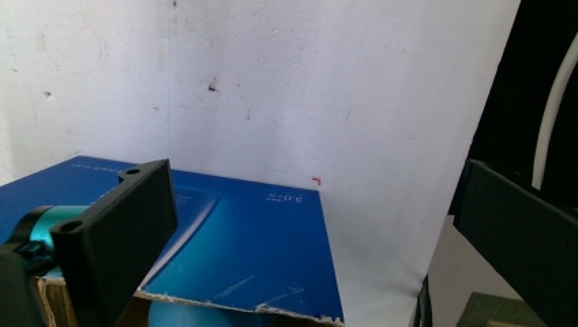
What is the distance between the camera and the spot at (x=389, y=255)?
33.1 cm.

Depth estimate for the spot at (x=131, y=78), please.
27.0 cm.

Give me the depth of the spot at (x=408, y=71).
26.9 cm.

